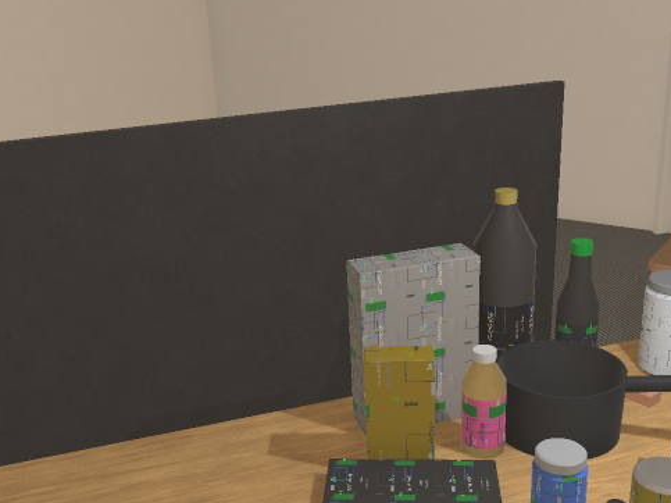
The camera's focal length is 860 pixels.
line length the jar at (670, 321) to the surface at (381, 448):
0.5 metres
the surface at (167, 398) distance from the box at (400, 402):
0.7 metres
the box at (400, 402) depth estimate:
1.1 metres
